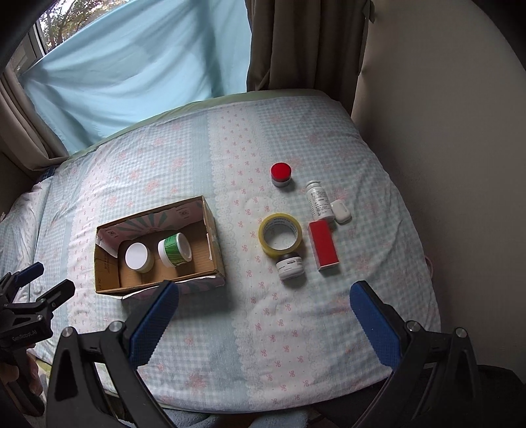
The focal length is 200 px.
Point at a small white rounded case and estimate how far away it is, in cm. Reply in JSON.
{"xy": [341, 211], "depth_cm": 47.2}
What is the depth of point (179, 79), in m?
0.747
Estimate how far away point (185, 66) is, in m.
0.690
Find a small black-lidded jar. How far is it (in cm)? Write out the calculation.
Pixel: (289, 263)
Endpoints: (277, 269), (302, 261)
Size in pixels = sqrt((302 - 277)^2 + (269 - 261)^2) = 26 px
True size: about 5.4 cm
Distance from the camera = focal length * true size / size in pixels = 200 * 5.4 / 26 = 41.5 cm
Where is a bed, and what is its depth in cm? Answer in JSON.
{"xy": [230, 346], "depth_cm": 37.5}
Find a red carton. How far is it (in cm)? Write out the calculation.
Pixel: (324, 245)
Endpoints: (316, 220), (329, 267)
Size in pixels = sqrt((329 - 316)^2 + (267 - 220)^2) = 49 px
True size: about 10.8 cm
Distance from the camera = focal length * true size / size in pixels = 200 * 10.8 / 49 = 44.1 cm
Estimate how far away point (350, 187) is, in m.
0.511
